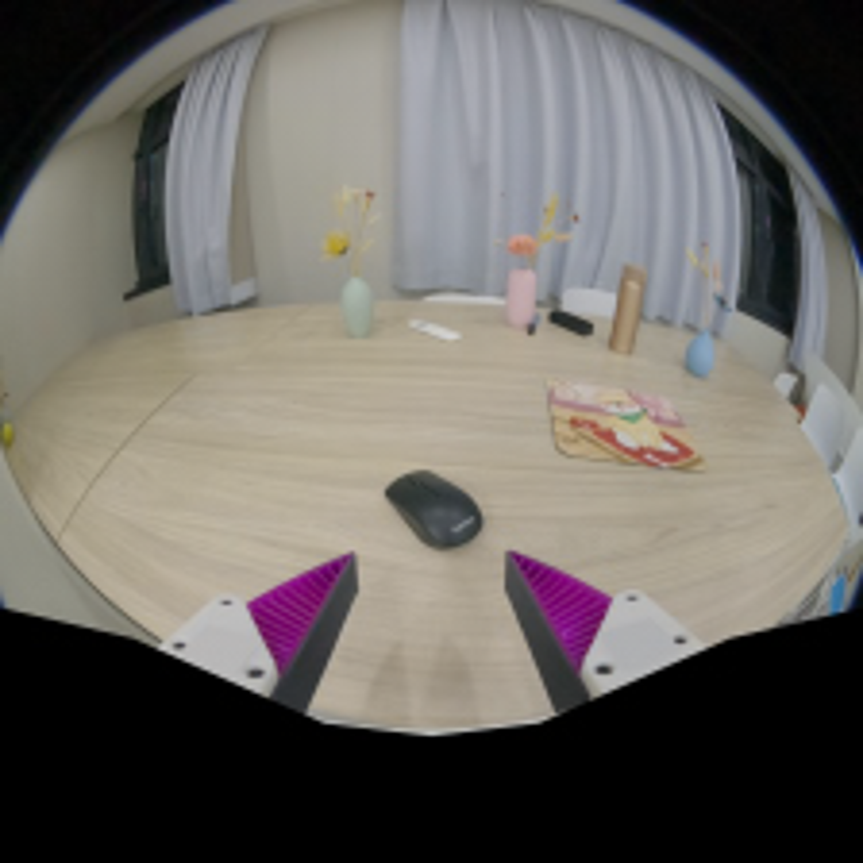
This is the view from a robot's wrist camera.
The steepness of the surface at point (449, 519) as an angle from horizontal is 17°.
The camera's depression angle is 37°.
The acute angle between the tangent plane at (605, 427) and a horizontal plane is 1°.
